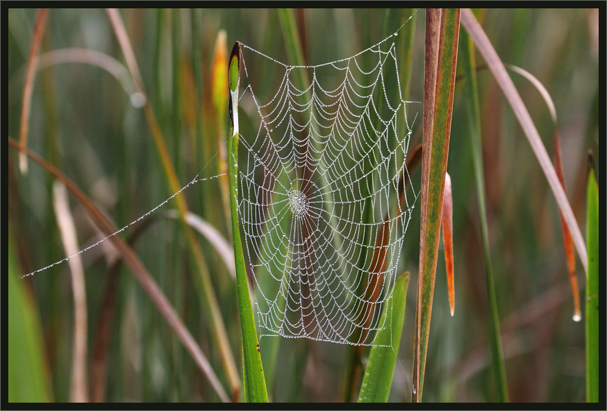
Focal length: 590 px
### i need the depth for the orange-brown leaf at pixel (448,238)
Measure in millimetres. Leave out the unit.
488

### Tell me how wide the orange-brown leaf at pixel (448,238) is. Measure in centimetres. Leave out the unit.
0.8

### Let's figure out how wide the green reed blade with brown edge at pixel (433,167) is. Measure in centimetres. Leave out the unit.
1.6

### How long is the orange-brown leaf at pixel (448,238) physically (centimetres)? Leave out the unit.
11.6

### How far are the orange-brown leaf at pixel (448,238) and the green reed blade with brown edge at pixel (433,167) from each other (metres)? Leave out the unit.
0.083

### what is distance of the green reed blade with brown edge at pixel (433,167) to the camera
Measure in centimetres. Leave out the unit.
43.0

